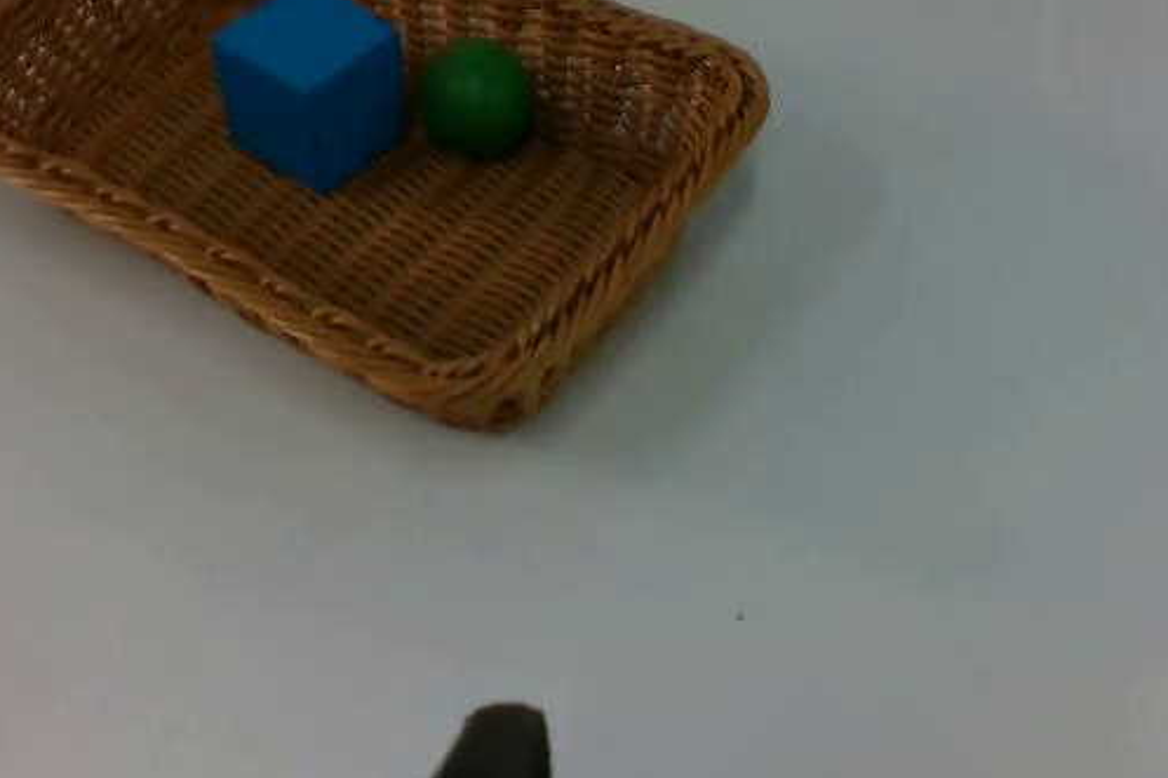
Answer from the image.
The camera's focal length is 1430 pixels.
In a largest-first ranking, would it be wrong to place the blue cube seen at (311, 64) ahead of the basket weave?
Yes
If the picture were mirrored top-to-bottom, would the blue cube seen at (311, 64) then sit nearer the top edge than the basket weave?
No
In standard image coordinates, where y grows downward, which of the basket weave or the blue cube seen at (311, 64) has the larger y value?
The basket weave
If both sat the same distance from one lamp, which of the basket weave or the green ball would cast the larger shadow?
The basket weave
